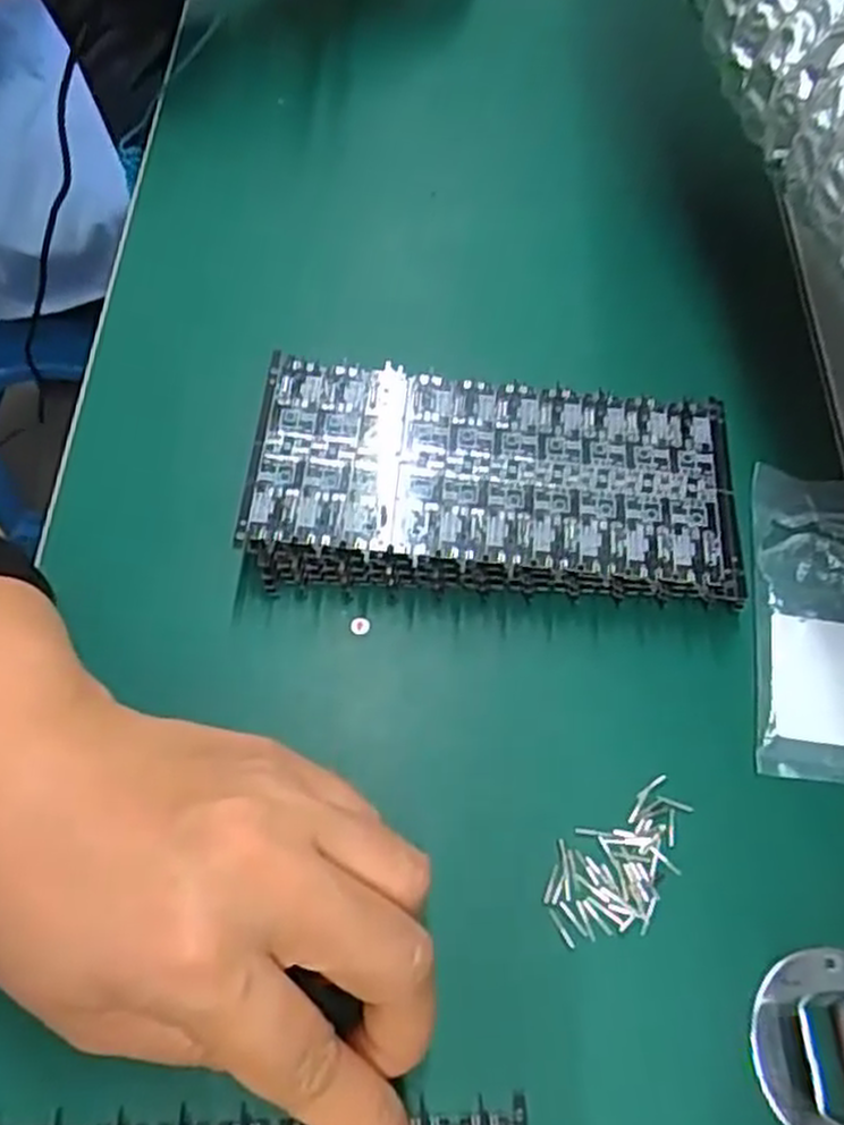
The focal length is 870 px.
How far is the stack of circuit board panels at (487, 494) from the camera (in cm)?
31.3
